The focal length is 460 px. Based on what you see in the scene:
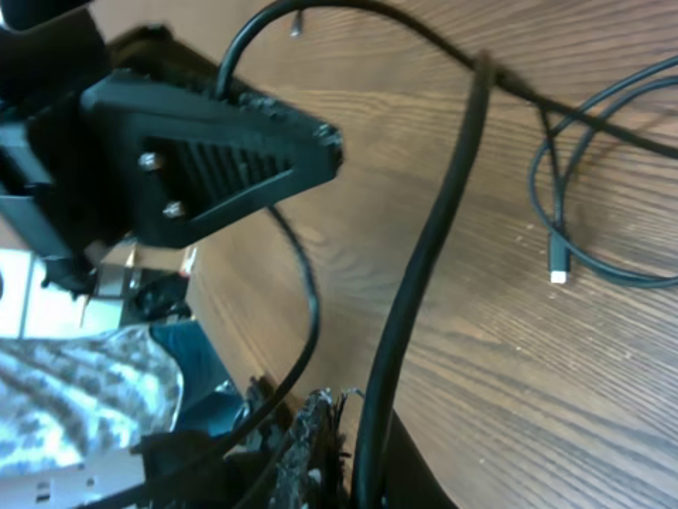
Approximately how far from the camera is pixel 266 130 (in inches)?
5.93

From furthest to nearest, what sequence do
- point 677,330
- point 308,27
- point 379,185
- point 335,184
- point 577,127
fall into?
point 308,27, point 335,184, point 379,185, point 577,127, point 677,330

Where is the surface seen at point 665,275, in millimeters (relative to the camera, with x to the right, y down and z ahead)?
(170, 11, 228)

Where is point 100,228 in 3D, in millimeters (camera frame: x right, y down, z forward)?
(-85, -9, 168)

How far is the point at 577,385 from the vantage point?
0.260 m

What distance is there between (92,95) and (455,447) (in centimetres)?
30.8

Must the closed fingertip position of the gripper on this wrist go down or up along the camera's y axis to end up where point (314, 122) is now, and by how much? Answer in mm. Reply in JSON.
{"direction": "up", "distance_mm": 79}

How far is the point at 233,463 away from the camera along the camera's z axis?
411 mm

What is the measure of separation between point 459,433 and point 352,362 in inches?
5.55

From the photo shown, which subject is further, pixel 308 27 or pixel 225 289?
pixel 225 289

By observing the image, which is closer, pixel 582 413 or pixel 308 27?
pixel 582 413

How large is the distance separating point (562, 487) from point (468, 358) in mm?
99

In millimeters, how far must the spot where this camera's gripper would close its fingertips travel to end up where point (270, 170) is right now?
95

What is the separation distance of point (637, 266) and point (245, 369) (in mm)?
532

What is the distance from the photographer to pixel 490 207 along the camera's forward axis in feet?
1.075

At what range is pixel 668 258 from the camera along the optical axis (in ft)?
0.746

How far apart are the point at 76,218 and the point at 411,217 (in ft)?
0.934

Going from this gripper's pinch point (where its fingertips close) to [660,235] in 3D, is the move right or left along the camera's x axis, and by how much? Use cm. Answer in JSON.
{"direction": "right", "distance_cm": 16.5}

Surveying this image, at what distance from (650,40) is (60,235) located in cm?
30.6

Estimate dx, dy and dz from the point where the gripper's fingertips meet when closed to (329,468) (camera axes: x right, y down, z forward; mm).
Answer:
(-6, -4, -30)

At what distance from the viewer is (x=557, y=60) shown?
0.296m

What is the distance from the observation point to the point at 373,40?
1.589ft

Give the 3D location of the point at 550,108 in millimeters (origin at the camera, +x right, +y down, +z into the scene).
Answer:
(139, -96, 293)

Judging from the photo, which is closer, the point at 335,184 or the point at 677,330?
the point at 677,330

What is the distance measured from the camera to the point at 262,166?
159mm

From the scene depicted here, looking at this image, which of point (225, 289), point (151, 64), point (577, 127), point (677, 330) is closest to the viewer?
point (151, 64)

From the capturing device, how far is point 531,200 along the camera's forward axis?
0.983 feet
